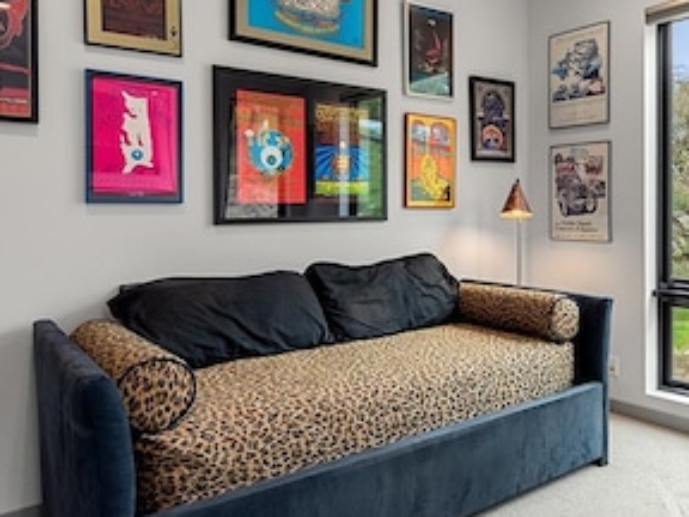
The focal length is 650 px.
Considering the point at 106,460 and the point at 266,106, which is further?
the point at 266,106

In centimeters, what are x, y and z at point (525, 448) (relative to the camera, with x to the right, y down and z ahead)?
(77, 78, 269)

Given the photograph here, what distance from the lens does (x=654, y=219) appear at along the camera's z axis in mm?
3475

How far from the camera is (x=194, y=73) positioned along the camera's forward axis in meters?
2.90

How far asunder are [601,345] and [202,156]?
201 centimetres

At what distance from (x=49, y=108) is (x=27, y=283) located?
65cm

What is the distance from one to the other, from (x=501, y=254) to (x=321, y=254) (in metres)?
1.31

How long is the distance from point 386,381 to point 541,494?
965mm

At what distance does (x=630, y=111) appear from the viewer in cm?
345

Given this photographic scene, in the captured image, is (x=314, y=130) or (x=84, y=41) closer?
(x=84, y=41)

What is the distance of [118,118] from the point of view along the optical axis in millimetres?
2740

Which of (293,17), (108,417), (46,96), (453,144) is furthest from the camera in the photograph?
(453,144)

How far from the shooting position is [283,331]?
287cm

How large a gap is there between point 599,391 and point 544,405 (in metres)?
0.41

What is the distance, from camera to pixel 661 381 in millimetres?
3589

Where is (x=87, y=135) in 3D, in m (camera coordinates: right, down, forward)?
(-0.96, -0.49, 2.69)

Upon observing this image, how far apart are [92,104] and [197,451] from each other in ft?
4.75

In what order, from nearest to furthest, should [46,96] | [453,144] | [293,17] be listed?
1. [46,96]
2. [293,17]
3. [453,144]

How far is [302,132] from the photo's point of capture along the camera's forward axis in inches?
126

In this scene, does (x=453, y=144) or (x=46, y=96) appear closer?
(x=46, y=96)

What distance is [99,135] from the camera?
2707 millimetres

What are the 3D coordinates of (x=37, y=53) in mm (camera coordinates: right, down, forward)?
(-1105, -772, 2578)

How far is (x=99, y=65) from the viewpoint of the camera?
2695 millimetres
